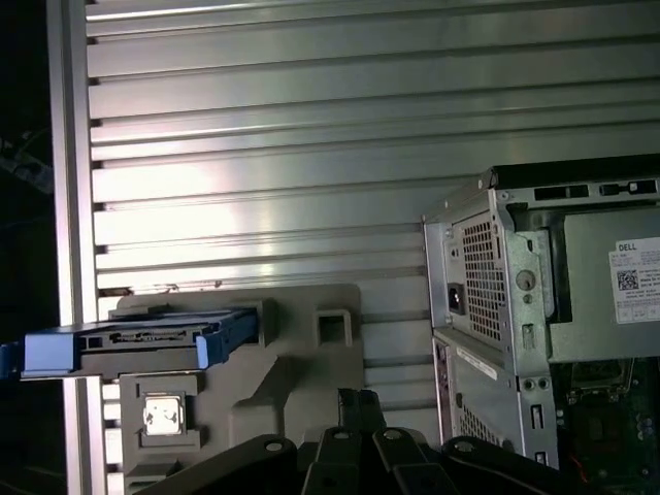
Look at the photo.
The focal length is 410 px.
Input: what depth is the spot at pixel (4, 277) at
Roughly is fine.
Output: Depth: 119 cm.
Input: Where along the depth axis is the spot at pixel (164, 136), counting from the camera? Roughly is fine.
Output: Its depth is about 38 cm.
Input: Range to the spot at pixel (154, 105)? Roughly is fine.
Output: I'd say 38 cm.
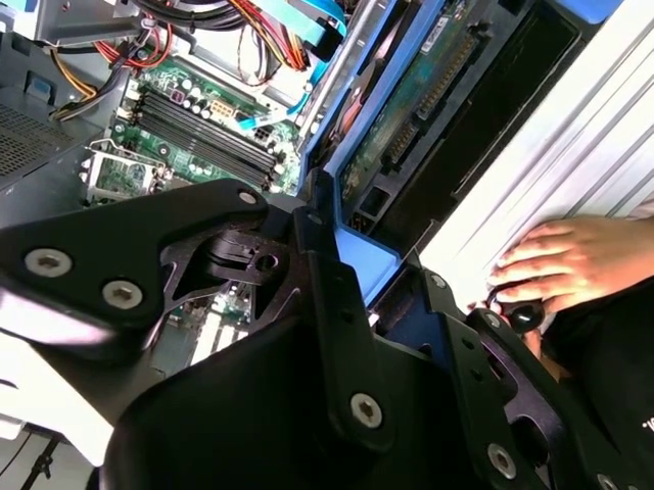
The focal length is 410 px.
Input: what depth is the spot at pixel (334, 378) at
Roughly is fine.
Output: Depth: 7 cm.
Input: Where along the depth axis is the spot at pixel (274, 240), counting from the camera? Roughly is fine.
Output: Its depth is about 11 cm.
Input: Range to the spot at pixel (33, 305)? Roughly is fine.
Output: I'd say 6 cm.
